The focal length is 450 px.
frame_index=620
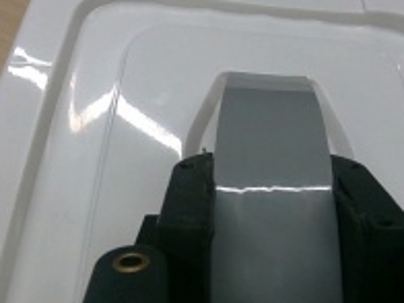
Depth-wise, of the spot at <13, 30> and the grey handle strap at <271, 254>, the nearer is the grey handle strap at <271, 254>.
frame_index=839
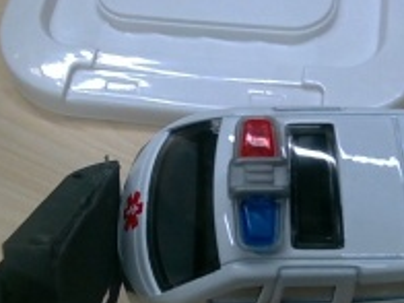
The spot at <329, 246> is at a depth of 70 mm.
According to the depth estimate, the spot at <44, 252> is 65 mm from the camera.
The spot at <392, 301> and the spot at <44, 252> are 57 mm apart.
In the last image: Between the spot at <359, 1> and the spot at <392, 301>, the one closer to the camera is the spot at <392, 301>.
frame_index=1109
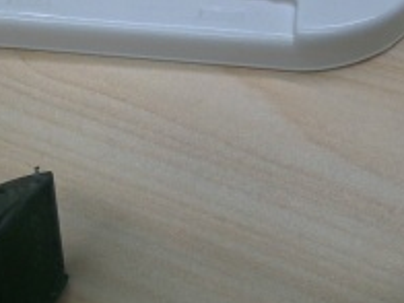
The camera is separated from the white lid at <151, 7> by 122 mm.
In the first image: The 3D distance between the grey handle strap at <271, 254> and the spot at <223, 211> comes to 13 mm.
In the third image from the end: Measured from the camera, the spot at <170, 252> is 80 mm away.
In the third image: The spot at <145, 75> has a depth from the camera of 125 mm.
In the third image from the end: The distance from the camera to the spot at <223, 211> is 92 mm.
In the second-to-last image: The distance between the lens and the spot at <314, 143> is 78 mm.
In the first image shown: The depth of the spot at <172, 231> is 80 mm.
